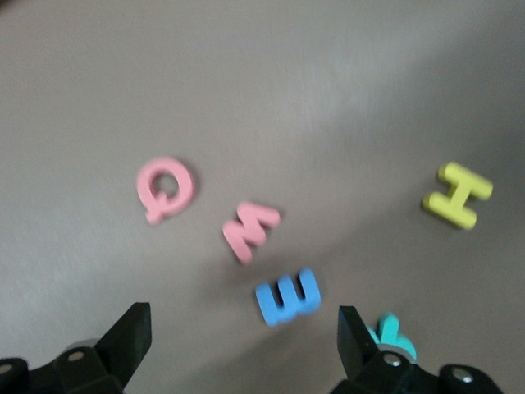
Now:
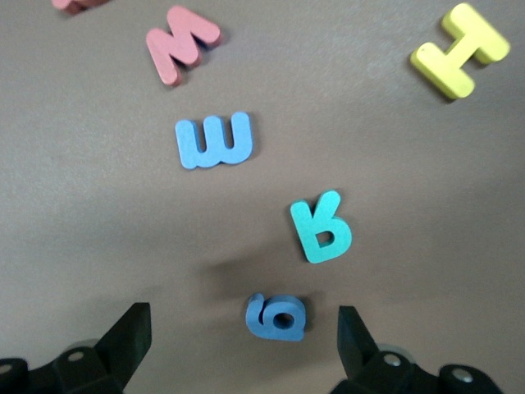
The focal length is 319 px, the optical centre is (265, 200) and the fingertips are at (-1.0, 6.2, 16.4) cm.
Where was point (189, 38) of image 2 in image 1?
[256, 224]
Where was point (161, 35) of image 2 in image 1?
[234, 225]
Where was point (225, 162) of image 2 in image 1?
[301, 313]
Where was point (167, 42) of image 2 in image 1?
[240, 230]
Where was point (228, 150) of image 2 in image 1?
[302, 303]
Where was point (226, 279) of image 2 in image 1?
out of view
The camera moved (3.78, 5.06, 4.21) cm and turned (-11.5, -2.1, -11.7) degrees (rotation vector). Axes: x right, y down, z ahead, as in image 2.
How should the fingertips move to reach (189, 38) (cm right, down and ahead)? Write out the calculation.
In image 1: (256, 224)
Lens distortion: small
Corrected for the turn = (256, 224) rotated by (11.5, 2.1, 11.7) degrees = (269, 159)
Shift in y = 159 − 38 = 121 px
Pixels from centre = 159 − 200 = -41 px
Depth = (focal length × move down − pixels from centre × move ahead) ÷ shift = (319 × 5.06 − (-41) × 4.21) ÷ 121 = (1614.14 − (-172.61)) ÷ 121 = 1786.75 ÷ 121 = 14.8 cm
Right of the camera = (x − centre x) × depth ÷ focal length = (189 − 265) × 14.8 ÷ 319 = -3.5 cm
Down from the camera = (y − centre y) × depth ÷ focal length = (38 − 200) × 14.8 ÷ 319 = -7.5 cm
Offset = (right, down, depth) − fingertips = (-3.5, -7.5, 14.8) − (-1.0, 6.2, 16.4) = (-2.5, -13.7, -1.6) cm
Is that point where the fingertips would close? no
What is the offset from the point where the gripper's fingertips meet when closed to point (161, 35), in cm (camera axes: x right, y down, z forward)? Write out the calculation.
In image 1: (234, 225)
Lens distortion: small
Corrected for the turn = (234, 225) rotated by (11.5, 2.1, 11.7) degrees = (248, 156)
Shift in y = 156 − 35 = 121 px
Pixels from centre = 156 − 200 = -44 px
Depth = (focal length × move down − pixels from centre × move ahead) ÷ shift = (319 × 5.06 − (-44) × 4.21) ÷ 121 = (1614.14 − (-185.24)) ÷ 121 = 1799.38 ÷ 121 = 14.9 cm
Right of the camera = (x − centre x) × depth ÷ focal length = (161 − 265) × 14.9 ÷ 319 = -4.9 cm
Down from the camera = (y − centre y) × depth ÷ focal length = (35 − 200) × 14.9 ÷ 319 = -7.7 cm
Offset = (right, down, depth) − fingertips = (-4.9, -7.7, 14.9) − (-1.0, 6.2, 16.4) = (-3.9, -13.9, -1.5) cm
Is that point where the fingertips would close? no
